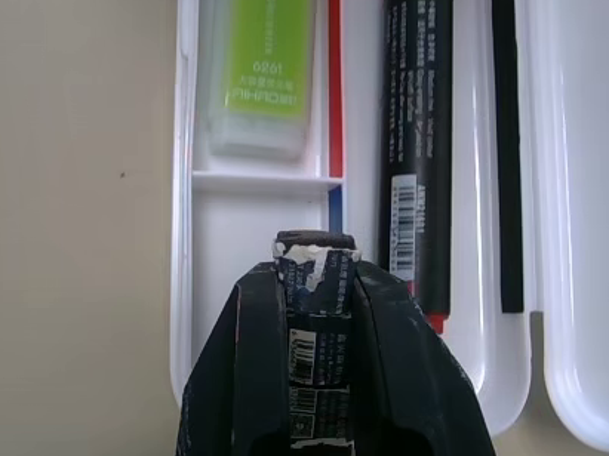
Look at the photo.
- Give the 3D distance separating the small dark-and-silver clip @ [313, 326] and the spot at [108, 61]. I need it in millimetres.
- approx 86 millimeters
- I'd like to know the distance between the spot at [307, 225] and the spot at [503, 5]. I need it in millimetres.
- 81 millimeters
- Please identify which of the spot at [503, 5] and the small dark-and-silver clip @ [313, 326] is nearest the camera.
- That would be the small dark-and-silver clip @ [313, 326].
- the depth at the spot at [594, 108]? I need it in millimetres.
- 149 millimeters.
- From the spot at [102, 367], how far is the spot at [113, 313]? I need it in millimetres.
- approx 13 millimeters
- distance camera the spot at [307, 225]
I need it in millimetres.
- Roughly 148 millimeters.
